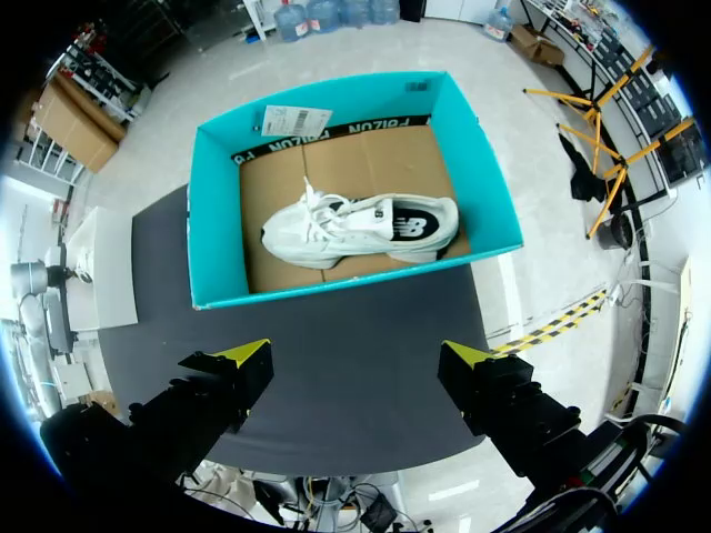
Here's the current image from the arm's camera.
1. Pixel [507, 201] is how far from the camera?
roughly 9.2 in
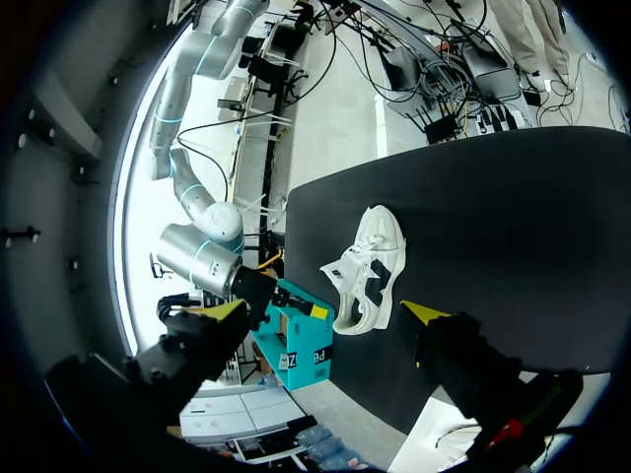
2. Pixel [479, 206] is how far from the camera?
roughly 10.9 in
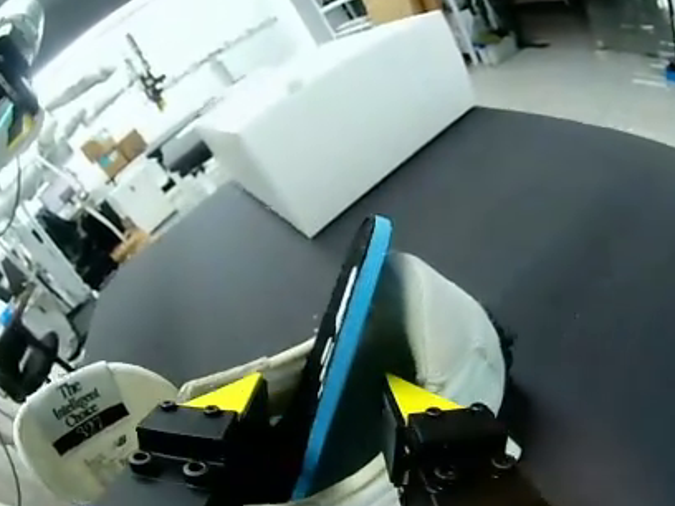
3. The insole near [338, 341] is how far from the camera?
roughly 3.8 in
